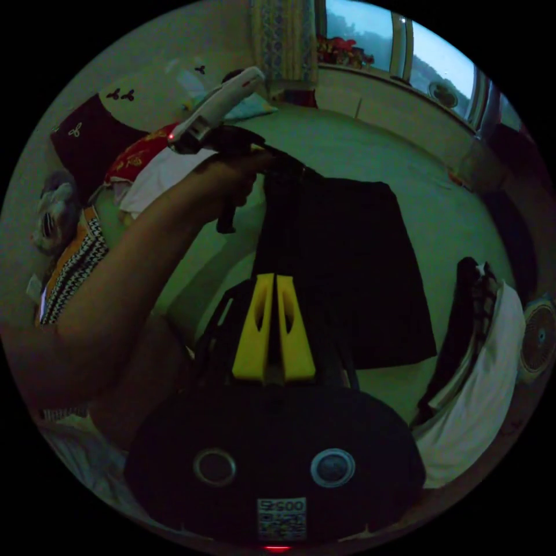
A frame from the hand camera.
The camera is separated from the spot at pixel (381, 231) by 33.0cm.
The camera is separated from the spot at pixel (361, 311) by 28.5cm.
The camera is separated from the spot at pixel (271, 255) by 33.2cm.
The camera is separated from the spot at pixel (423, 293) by 28.5cm.
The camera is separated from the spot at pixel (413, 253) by 31.4cm.
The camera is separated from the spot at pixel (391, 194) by 36.1cm.
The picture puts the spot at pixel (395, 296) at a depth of 28.7cm.
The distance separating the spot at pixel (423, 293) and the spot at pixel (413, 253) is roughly 10.0cm.
